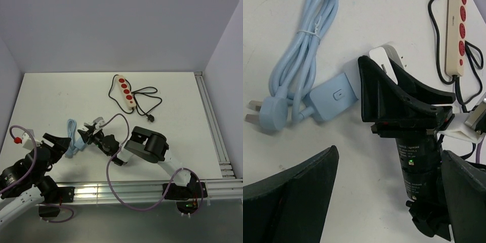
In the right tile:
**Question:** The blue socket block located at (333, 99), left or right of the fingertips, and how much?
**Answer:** 8.2 cm to the left, roughly.

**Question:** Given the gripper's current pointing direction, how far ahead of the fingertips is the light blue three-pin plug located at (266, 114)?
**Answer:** The light blue three-pin plug located at (266, 114) is 7.8 cm ahead.

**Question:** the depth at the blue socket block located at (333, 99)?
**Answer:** Around 29.7 cm.

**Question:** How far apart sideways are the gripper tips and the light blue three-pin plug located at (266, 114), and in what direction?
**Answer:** Close to 13.5 cm to the left.

